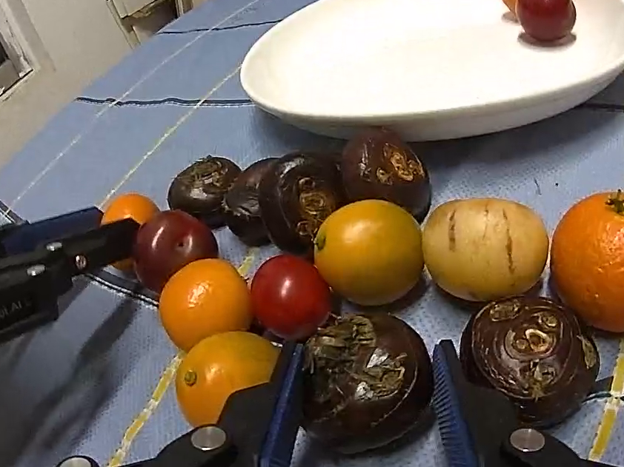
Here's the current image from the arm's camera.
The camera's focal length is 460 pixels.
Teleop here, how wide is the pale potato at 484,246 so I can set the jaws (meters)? Approx. 0.039 meters.
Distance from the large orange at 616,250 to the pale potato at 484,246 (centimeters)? Approx. 3.9 centimeters.
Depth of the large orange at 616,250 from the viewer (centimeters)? Approx. 11.8 centimeters.
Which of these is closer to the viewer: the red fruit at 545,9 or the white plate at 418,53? The red fruit.
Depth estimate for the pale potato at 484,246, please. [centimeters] Approx. 13.0 centimeters.
